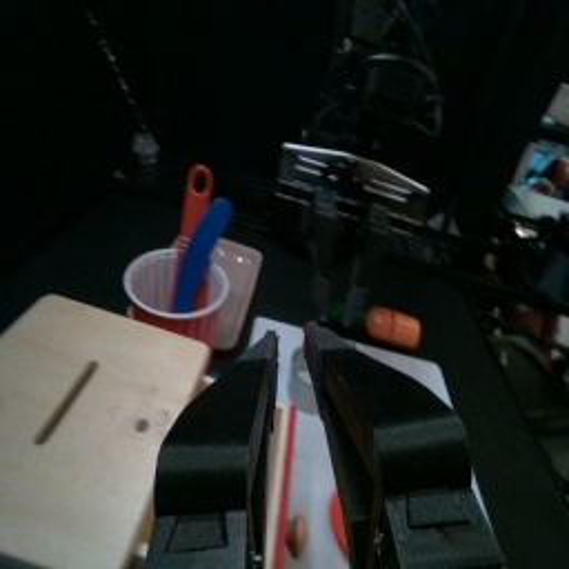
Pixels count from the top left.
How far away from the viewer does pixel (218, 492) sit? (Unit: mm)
approx. 58 mm
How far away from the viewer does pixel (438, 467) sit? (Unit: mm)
approx. 58 mm
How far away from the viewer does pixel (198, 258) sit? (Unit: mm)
approx. 333 mm
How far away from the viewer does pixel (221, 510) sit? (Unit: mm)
approx. 58 mm
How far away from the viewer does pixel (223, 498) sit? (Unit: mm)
approx. 58 mm
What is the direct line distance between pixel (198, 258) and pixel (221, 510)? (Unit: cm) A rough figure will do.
approx. 29 cm
